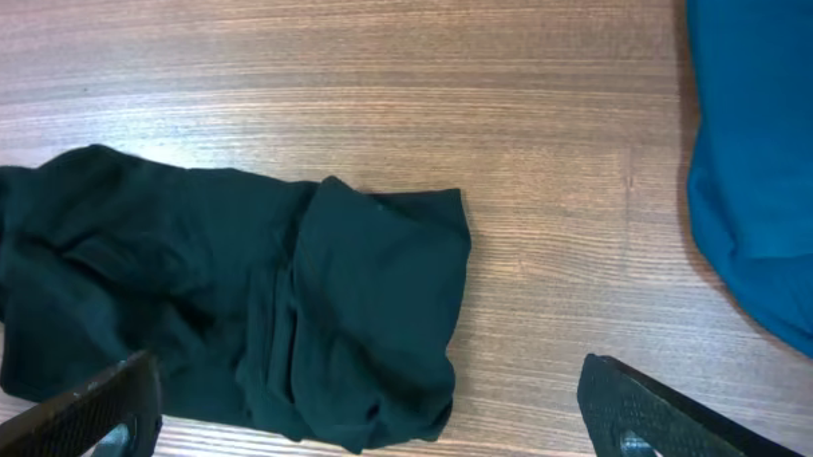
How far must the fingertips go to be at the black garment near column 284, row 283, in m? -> 0.245 m
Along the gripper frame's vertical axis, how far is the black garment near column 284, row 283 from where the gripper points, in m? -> 0.112 m down
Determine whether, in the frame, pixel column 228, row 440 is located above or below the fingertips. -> below
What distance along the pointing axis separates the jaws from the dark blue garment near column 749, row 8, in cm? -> 27.3 cm
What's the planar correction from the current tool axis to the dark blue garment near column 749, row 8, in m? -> 0.263 m right and 0.077 m up
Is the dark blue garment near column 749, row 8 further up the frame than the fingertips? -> yes
